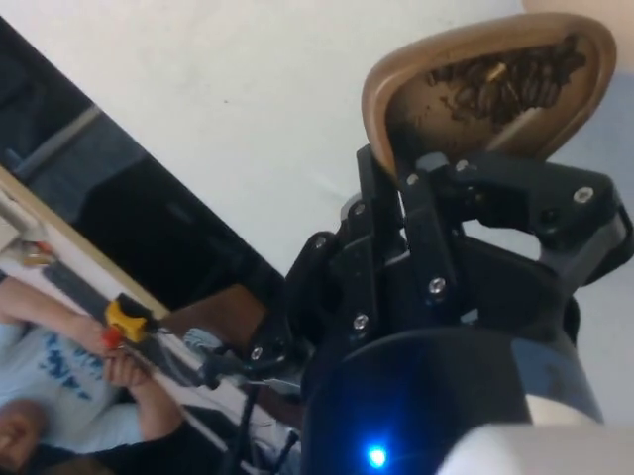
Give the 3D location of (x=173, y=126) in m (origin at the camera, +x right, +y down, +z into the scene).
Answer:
(-0.147, -0.123, 0.611)

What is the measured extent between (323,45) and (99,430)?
159.5 cm

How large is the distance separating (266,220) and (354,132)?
20.1 centimetres

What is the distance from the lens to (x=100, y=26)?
1.805 feet

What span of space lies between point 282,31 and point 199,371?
0.84 metres

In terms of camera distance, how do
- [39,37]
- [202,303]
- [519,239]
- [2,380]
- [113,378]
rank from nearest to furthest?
[519,239], [39,37], [202,303], [113,378], [2,380]

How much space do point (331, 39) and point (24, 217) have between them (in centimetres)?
89.4

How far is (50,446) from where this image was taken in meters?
1.76

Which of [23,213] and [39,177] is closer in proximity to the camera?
[23,213]

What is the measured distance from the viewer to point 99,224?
58.47 inches

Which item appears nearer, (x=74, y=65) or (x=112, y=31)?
(x=112, y=31)

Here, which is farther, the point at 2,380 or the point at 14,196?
the point at 2,380

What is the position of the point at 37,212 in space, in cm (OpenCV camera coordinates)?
(-52.1, -6.6, 112.3)

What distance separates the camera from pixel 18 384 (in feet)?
5.41

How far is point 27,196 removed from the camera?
111.8 cm

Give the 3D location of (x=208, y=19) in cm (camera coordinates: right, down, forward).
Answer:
(-8.7, -18.0, 47.6)

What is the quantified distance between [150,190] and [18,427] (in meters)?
0.69

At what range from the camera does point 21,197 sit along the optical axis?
1.11m

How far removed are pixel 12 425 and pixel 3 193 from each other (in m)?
0.73

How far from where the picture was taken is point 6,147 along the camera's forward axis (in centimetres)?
159.2

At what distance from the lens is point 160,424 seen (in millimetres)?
1667

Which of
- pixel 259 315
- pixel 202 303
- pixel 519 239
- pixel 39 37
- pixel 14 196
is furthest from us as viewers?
pixel 14 196

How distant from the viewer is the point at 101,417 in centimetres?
174.7
